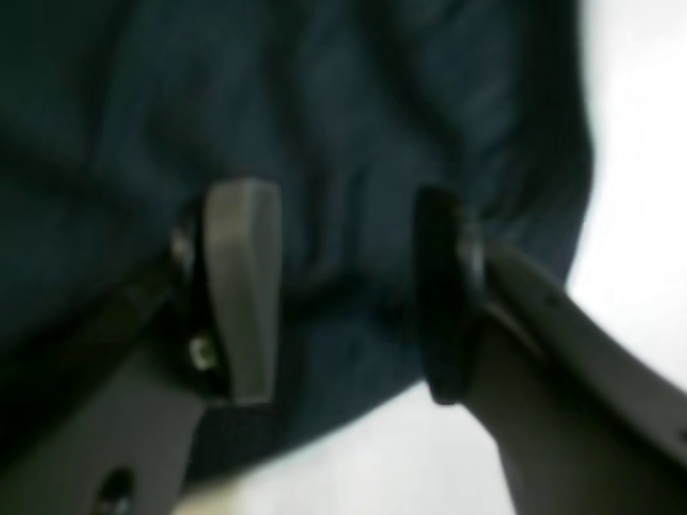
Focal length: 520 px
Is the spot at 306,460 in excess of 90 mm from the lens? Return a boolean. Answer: true
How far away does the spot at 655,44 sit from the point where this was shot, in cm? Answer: 18.0
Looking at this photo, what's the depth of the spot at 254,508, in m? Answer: 0.149
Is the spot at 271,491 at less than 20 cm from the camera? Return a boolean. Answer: true
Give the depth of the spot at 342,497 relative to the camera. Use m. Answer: 0.155
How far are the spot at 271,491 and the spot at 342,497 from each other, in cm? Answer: 2.2
